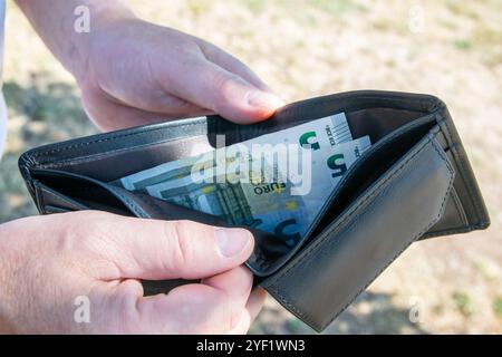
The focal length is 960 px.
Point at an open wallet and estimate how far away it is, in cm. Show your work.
Location: (347, 221)
Edge pixels: (26, 181), (481, 198)
Span in the image = sqrt((481 - 26)^2 + (198 - 181)^2) = 455 px
True span: about 19.3 cm
Distance from the camera = focal length * true span / span in the image = 960 * 19.3 / 455 = 40.7 cm
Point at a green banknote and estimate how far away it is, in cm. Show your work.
Location: (261, 176)
Edge pixels: (116, 183), (368, 145)
Span in the image = sqrt((368 - 116)^2 + (183 - 145)^2) = 255 px
True span: about 11.5 cm
Distance from the camera = focal length * true span / span in the image = 960 * 11.5 / 255 = 43.3 cm
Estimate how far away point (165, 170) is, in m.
0.43
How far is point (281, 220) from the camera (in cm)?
44.3
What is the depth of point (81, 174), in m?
0.42
